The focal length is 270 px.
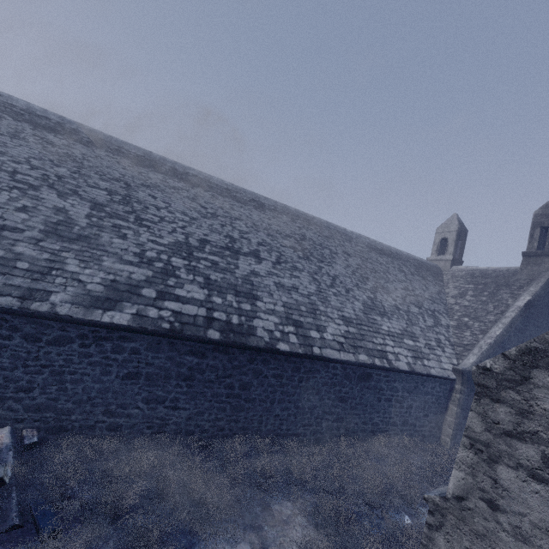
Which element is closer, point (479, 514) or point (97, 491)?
point (479, 514)

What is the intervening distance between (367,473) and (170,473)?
16.0 feet

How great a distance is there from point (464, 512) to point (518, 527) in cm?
53

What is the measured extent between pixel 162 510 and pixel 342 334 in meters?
6.62

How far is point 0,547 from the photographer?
385 cm

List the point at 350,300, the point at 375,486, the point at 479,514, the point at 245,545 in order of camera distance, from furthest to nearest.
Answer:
the point at 350,300 → the point at 375,486 → the point at 245,545 → the point at 479,514

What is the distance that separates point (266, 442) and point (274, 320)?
336 centimetres

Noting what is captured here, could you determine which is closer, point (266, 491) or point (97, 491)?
point (97, 491)

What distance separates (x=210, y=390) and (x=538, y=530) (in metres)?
6.14

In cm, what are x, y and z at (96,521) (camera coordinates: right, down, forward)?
(-293, 406, 452)

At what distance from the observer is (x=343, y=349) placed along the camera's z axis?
29.2ft

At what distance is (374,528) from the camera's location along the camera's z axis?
5316mm

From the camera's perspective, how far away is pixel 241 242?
10594 mm

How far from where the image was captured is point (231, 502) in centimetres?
529

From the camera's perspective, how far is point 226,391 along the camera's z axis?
7289 millimetres

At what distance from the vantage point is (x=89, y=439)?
605cm

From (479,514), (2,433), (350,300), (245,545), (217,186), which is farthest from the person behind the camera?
(217,186)

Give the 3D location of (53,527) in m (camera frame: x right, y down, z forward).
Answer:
(-3.33, 3.82, 4.14)

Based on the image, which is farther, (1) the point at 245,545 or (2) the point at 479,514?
(1) the point at 245,545

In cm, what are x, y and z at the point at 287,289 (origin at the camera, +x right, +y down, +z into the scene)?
(47, 53, 972)

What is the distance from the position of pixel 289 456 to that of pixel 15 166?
450 inches

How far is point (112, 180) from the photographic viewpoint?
9.84 metres

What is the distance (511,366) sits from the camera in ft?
11.3
